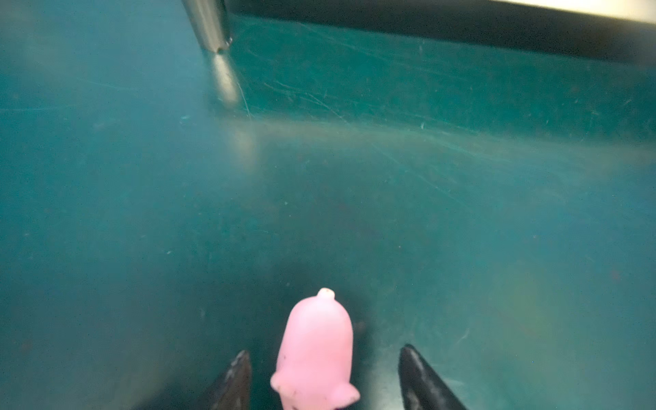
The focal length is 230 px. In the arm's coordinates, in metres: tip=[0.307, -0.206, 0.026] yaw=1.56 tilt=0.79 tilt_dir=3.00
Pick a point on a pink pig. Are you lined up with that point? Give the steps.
Pink pig: pixel (316, 347)
Going straight down, the gripper lands at: (321, 358)
Error right in the picture ≈ -0.002 m
Error up in the picture ≈ 0.005 m
Picture right, in the arm's axes = (cos(yaw), sin(yaw)) = (cos(1.56), sin(1.56)) = (0.011, 1.000)
Picture up, in the arm's axes = (-sin(yaw), cos(yaw)) = (-1.000, 0.011)
Move = error right × picture right + error up × picture up = -0.002 × (0.011, 1.000) + 0.005 × (-1.000, 0.011) = (-0.005, -0.002) m
New position = tip + move = (0.307, -0.206) + (-0.005, -0.002) = (0.302, -0.208) m
Length of the move = √((-0.005)² + (-0.002)²) = 0.005 m
Lined up (within 0.02 m)? 0.005 < 0.02, so yes
